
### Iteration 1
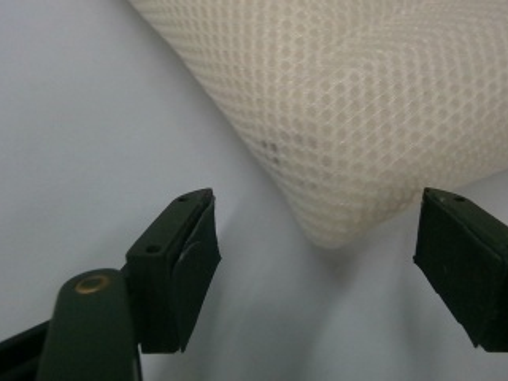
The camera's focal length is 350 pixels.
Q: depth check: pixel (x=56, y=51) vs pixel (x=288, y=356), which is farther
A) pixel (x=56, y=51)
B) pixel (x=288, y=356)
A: A
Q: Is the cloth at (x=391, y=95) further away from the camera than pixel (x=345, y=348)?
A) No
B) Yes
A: A
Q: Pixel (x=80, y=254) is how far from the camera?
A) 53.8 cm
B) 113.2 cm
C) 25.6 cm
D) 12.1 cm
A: D
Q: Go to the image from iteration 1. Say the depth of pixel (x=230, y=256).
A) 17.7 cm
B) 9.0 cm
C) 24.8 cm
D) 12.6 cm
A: D
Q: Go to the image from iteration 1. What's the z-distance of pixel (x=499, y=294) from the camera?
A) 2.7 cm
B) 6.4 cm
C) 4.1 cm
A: B

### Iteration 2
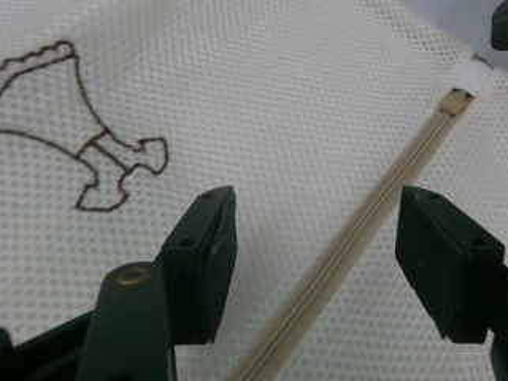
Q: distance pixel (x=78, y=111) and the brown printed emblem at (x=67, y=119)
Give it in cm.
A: 0.6 cm
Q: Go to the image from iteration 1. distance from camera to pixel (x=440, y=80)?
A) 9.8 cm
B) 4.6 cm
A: A
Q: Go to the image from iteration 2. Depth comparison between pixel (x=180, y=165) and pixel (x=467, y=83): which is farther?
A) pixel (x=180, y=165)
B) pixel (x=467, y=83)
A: B
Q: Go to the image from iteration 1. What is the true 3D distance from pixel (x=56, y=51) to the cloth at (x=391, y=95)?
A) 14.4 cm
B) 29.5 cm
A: A
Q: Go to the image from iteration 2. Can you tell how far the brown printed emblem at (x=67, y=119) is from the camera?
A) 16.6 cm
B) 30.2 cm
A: A
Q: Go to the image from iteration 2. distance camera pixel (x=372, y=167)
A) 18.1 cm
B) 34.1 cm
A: A
